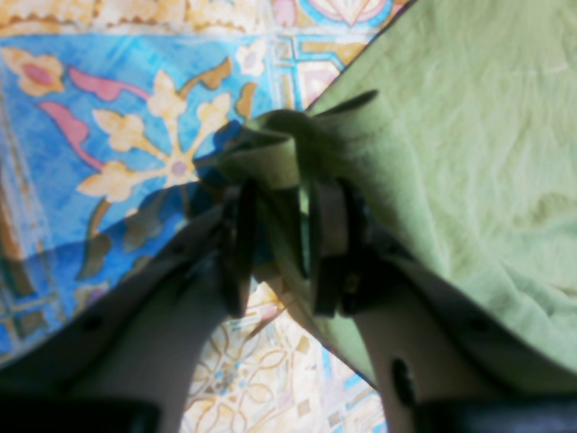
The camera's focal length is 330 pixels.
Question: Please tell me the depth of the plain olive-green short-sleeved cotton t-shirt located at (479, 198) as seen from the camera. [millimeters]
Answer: 201 mm

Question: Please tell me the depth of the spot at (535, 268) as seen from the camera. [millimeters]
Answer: 243 mm

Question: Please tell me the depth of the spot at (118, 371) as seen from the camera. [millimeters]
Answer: 53 mm

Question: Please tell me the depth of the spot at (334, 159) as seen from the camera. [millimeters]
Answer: 130 mm

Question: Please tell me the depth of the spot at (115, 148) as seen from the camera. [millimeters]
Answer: 110 mm

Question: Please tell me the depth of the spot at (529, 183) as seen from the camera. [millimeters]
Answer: 233 mm

